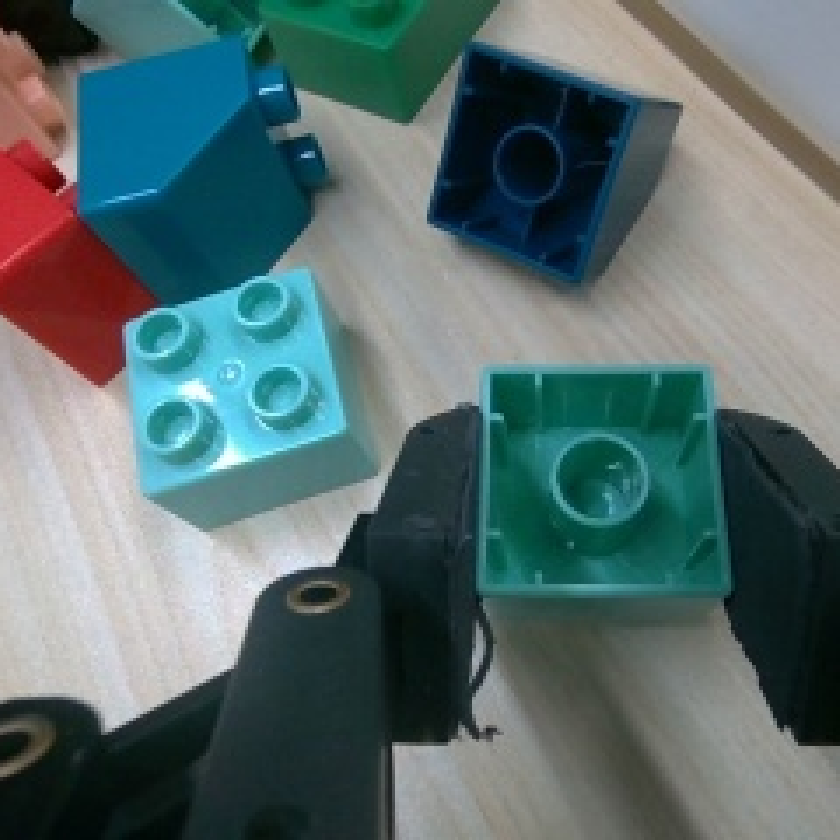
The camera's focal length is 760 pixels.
Would the green block at (600, 474) survive a crop that discards the left half of the image? yes
If the image is covered over from the top downward, is the green block at (600, 474) hidden before the dark blue block at (561, 141)? no
If the photo were flipped horizontally, which side would the dark blue block at (561, 141) be on, left or right? left
